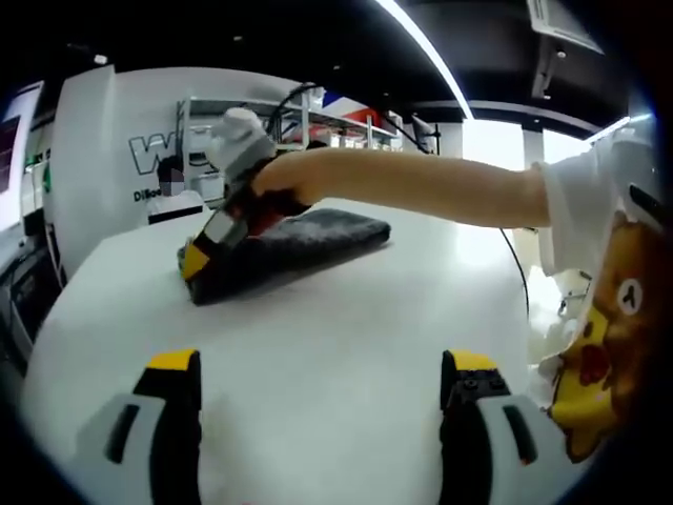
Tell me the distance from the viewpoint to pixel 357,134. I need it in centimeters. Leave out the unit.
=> 397
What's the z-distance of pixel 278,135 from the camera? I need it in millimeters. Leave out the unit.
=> 2851
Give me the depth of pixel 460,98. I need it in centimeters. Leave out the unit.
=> 340
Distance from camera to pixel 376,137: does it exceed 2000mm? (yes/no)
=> Yes.
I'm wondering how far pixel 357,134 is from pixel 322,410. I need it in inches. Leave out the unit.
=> 181
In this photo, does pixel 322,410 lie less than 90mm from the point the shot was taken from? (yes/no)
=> No.
